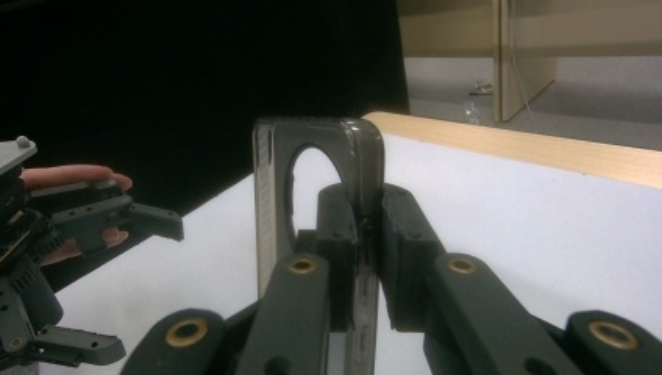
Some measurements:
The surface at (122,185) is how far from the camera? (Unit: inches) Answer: 11.0 in
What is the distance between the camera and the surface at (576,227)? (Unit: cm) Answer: 28.9 cm
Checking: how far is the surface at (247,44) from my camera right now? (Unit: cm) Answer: 111.0 cm
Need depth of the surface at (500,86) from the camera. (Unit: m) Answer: 1.630 m
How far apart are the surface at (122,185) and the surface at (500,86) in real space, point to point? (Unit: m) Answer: 1.745 m
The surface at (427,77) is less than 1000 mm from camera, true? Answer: No
